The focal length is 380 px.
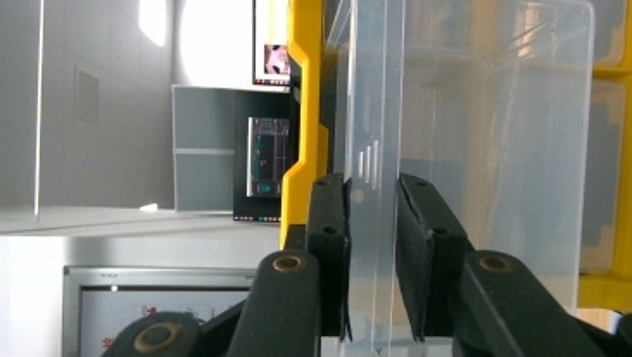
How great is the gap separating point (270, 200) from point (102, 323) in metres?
0.812

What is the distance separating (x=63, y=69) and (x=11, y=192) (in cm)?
93.2

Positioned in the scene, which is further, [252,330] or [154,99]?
[154,99]

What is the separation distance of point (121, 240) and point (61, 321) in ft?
1.129

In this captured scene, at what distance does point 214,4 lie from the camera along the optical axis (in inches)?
154.92

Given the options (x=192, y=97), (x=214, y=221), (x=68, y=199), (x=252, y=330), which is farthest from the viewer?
(x=68, y=199)

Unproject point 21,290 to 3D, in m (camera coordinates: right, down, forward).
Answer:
(-1.012, 0.387, 1.315)

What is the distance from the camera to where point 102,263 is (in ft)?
4.335

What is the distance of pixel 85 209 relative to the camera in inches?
88.48

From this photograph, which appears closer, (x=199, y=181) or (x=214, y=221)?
(x=214, y=221)

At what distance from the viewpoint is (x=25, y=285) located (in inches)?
51.77

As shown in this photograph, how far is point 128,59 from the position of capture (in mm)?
3301

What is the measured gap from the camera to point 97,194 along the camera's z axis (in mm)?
2864

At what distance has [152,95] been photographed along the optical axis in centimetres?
359.2

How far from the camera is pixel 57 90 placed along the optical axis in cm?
257.8

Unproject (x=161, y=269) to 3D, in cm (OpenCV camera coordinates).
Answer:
(-54.1, 32.2, 132.9)

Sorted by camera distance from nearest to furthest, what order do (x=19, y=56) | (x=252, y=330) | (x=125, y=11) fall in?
(x=252, y=330) → (x=19, y=56) → (x=125, y=11)

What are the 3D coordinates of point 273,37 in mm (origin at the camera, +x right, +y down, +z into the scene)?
(-192, -650, 1739)

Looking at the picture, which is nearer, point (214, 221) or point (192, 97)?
point (214, 221)

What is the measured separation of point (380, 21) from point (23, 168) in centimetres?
280.3

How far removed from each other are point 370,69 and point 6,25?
295.2 cm

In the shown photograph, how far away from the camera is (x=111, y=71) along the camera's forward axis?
121.26 inches

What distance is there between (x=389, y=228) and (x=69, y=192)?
304.5 cm
